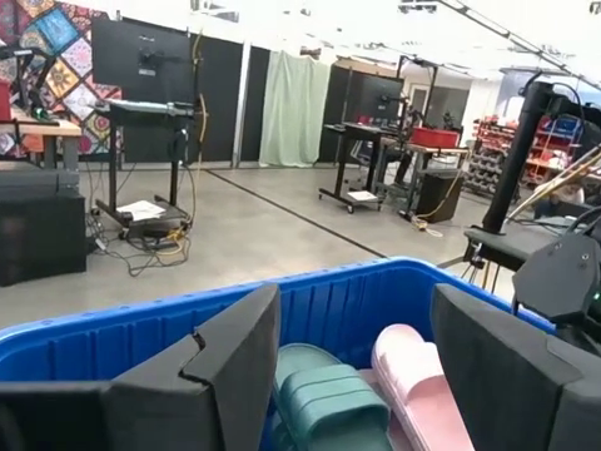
Pick the nearer of the surface at column 180, row 234 and the surface at column 354, row 287. Answer: surface at column 354, row 287
Camera-to-surface at column 584, row 70 range? (Unit: cm) Leave out the unit. Answer: 439
What's the depth of the surface at column 233, row 133 in this frame? (Unit: cm) Leave out the unit. Answer: 529
Is it the case that the surface at column 247, row 254 is closer to the camera than the surface at column 406, row 229? (Y/N) Answer: Y
Quick one: depth of the surface at column 205, row 286? (Unit: cm) Leave out the unit. Answer: 265
I'm wondering how far the surface at column 233, row 133 is from the surface at column 406, row 229. (Unit: cm) Leave out the unit. Answer: 256
